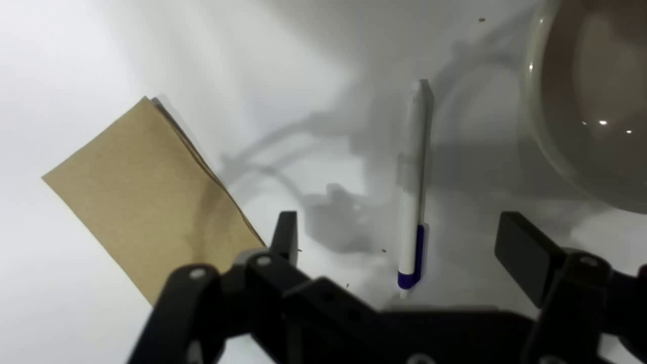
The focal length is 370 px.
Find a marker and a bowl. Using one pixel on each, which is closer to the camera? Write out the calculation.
Marker: pixel (410, 236), depth ≈ 24.3 cm
Bowl: pixel (585, 64), depth ≈ 20.3 cm
Depths: 20.3 < 24.3
Closer: bowl
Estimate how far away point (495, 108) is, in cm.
21.6
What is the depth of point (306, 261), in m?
0.258
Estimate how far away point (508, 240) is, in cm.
15.0
